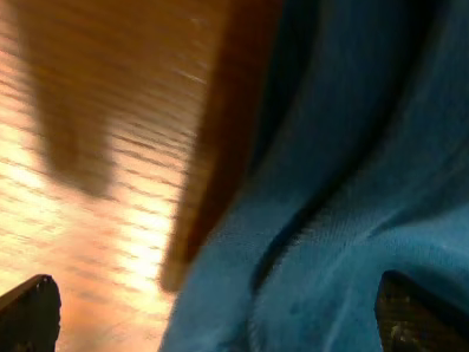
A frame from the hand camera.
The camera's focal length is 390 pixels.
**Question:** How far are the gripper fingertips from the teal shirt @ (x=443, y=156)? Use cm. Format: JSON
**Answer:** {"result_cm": 8.5}

